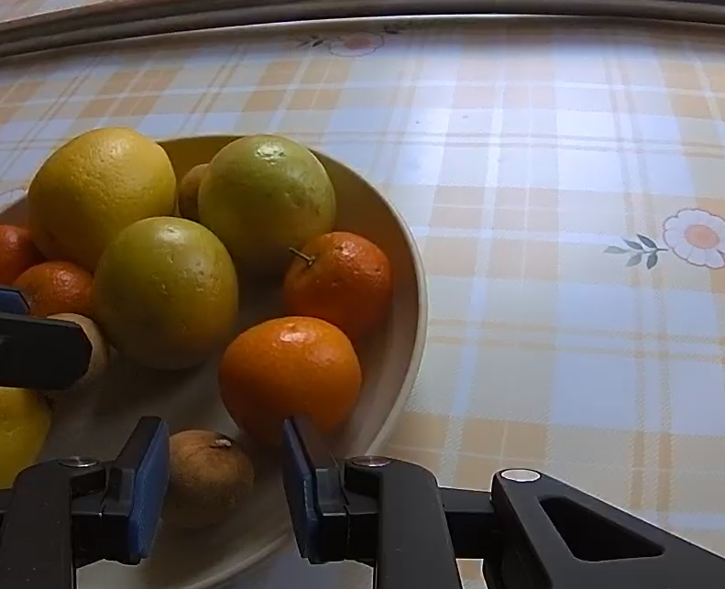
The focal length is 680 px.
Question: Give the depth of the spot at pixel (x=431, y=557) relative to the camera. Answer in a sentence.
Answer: The range from the camera to the spot at pixel (x=431, y=557) is 74 mm.

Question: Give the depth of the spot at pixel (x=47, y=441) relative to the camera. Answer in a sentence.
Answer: The range from the camera to the spot at pixel (x=47, y=441) is 194 mm.

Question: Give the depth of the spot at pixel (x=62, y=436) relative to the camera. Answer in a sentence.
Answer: The range from the camera to the spot at pixel (x=62, y=436) is 199 mm.

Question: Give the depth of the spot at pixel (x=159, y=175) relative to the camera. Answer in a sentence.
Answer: The range from the camera to the spot at pixel (x=159, y=175) is 232 mm.

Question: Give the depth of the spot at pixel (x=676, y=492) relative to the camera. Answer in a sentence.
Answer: The range from the camera to the spot at pixel (x=676, y=492) is 171 mm.

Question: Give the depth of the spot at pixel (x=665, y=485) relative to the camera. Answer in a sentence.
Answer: The range from the camera to the spot at pixel (x=665, y=485) is 173 mm.

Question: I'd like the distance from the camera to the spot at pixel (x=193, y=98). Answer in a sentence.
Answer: The camera is separated from the spot at pixel (x=193, y=98) by 344 mm.

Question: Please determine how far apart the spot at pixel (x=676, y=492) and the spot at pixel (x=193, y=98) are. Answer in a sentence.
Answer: From the spot at pixel (x=676, y=492) to the spot at pixel (x=193, y=98) it is 294 mm.

